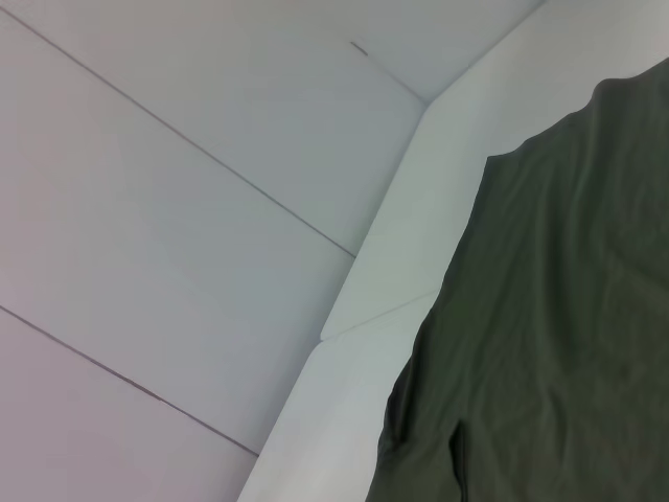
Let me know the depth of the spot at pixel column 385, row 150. 127.8 cm
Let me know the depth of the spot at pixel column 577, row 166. 64.5 cm
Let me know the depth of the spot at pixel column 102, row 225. 101.5 cm
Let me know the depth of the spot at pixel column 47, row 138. 100.8 cm
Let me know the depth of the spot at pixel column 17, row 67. 101.1 cm
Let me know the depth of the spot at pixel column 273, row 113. 118.9 cm
